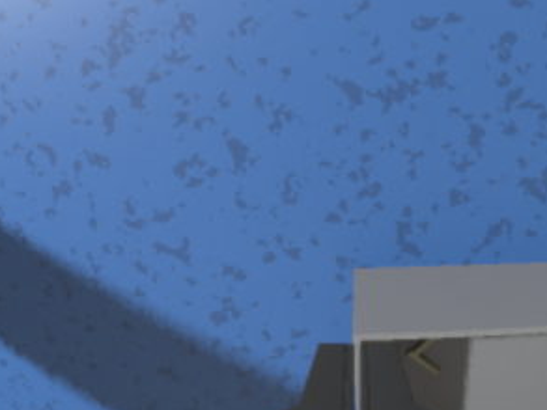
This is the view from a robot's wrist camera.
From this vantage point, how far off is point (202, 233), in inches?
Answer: Approximately 8.8 inches.
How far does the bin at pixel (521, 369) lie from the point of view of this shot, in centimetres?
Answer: It's 22.1 centimetres away.
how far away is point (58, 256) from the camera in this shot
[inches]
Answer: That's 9.4 inches.
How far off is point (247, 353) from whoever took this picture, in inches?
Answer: Approximately 9.5 inches.
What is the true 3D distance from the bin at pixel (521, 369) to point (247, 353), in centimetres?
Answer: Just about 12.9 centimetres.
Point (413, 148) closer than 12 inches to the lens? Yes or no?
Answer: yes
